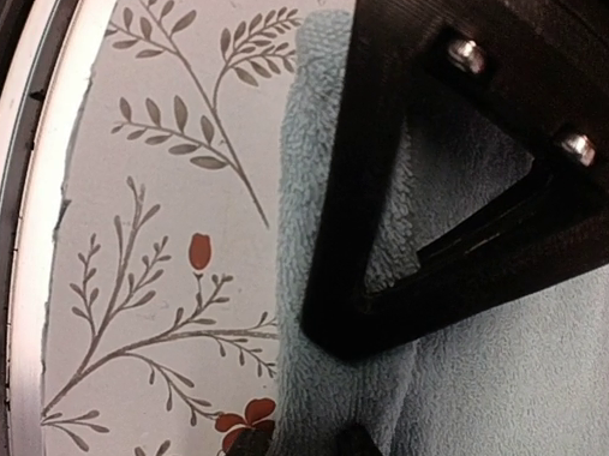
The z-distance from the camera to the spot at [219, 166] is 96 millimeters.
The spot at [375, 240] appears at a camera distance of 71 millimeters.
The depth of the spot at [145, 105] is 92 millimeters.
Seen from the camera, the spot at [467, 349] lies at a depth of 101 millimeters.
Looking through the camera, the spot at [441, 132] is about 99 millimeters away.
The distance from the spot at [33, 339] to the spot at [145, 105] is 66 millimeters.
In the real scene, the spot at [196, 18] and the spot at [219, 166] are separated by 40 millimeters, point to point.
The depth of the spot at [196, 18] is 94 millimeters.
